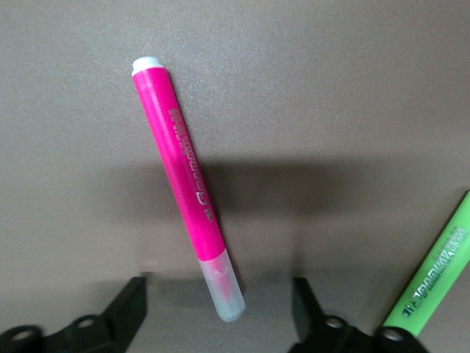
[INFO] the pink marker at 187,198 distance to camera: 0.13 m
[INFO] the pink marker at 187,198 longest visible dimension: 0.13 m
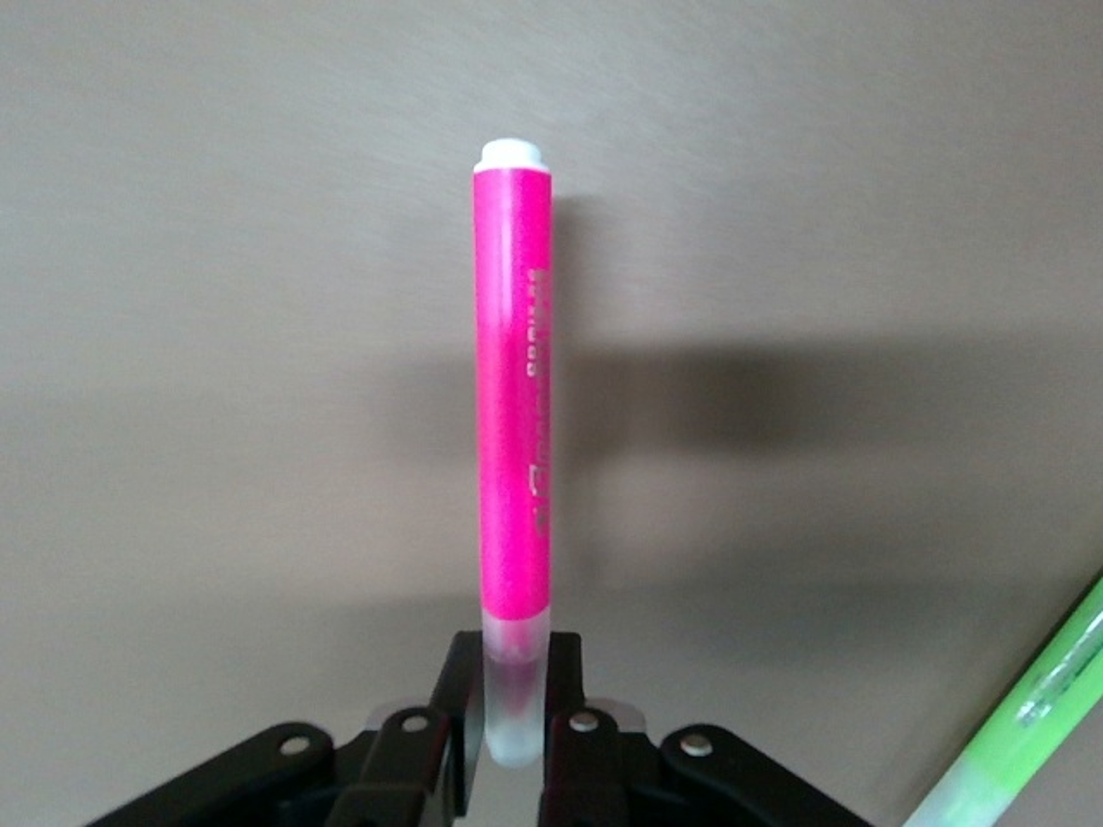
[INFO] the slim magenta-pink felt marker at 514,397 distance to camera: 0.13 m
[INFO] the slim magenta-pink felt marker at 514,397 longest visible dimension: 0.13 m
